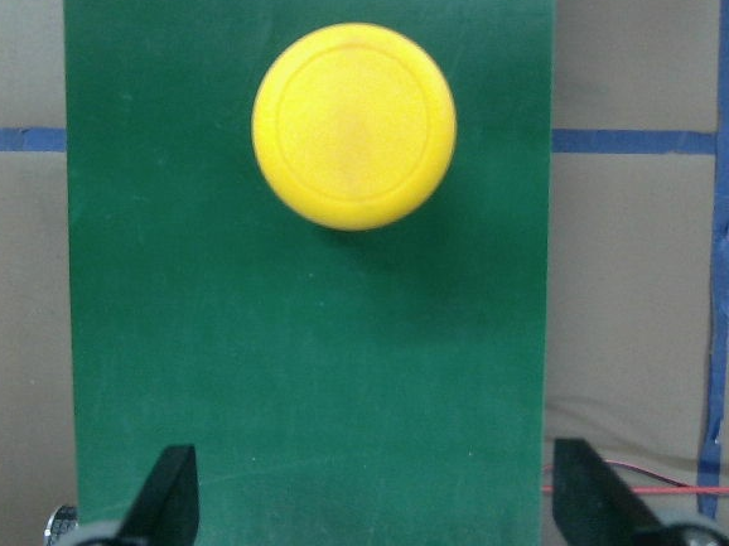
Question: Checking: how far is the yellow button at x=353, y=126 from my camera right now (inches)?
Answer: about 5.4in

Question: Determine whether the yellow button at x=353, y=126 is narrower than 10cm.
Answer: yes

